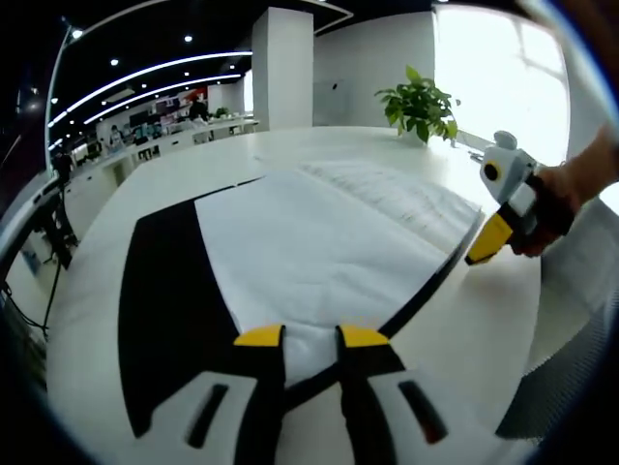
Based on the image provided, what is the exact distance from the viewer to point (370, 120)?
8.562ft

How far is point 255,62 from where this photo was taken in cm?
217.3

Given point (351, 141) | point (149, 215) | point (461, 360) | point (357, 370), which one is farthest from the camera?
point (351, 141)

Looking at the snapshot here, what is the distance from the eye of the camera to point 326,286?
5.92 inches

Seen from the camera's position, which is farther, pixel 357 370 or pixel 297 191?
pixel 297 191

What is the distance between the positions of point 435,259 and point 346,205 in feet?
0.41

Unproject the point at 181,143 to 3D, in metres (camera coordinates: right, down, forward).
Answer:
(-1.393, -0.949, 1.711)

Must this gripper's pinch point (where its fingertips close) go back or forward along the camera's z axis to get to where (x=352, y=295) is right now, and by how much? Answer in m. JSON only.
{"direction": "forward", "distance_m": 0.026}

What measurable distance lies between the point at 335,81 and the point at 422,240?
365.5 cm

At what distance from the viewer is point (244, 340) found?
3.47 inches

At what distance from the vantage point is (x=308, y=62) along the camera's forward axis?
2.22m

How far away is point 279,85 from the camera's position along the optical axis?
222.9 centimetres

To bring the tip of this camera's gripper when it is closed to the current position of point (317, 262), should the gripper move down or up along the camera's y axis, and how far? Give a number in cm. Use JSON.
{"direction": "up", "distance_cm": 3.3}

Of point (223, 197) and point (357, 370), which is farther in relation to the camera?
point (223, 197)

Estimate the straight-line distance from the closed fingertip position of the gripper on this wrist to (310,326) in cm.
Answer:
0.9

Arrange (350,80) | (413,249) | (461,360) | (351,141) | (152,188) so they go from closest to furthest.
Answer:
(461,360) < (413,249) < (152,188) < (351,141) < (350,80)

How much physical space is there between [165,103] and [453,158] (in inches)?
209.79

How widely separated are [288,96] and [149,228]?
289.3 cm

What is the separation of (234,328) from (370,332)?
0.09 metres

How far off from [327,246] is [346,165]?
25.1cm

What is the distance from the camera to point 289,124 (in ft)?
8.70

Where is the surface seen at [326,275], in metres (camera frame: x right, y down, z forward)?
(0.012, 0.034, 0.159)

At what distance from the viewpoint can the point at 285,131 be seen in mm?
926

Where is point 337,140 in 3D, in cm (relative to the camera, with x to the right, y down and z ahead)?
(9.2, -32.5, 67.0)

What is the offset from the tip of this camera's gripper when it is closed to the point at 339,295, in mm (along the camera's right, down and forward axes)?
(17, -12, 27)

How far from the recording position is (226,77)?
4810mm
